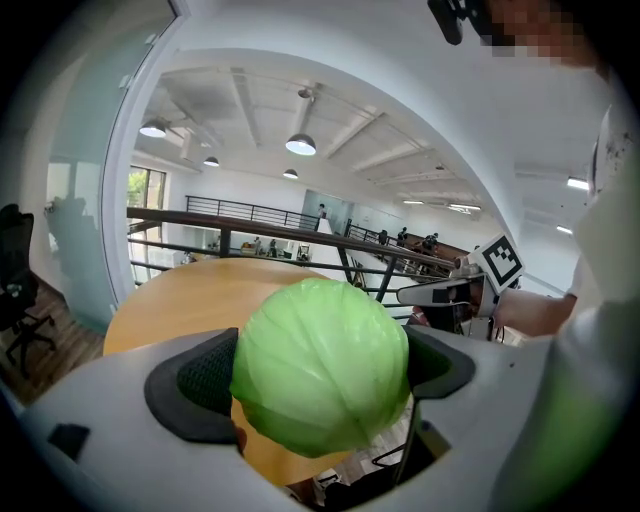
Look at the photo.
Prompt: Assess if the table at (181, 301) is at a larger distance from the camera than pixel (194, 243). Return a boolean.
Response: false

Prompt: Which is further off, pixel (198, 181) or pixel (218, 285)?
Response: Pixel (198, 181) is farther.

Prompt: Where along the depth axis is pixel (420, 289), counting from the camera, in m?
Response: Pixel (420, 289) sits about 0.19 meters away.

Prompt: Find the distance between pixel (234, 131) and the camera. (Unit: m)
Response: Roughly 2.66 meters from the viewpoint.

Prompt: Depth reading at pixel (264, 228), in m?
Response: 0.87 meters from the camera.

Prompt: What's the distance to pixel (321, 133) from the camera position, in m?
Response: Close to 2.84 meters.

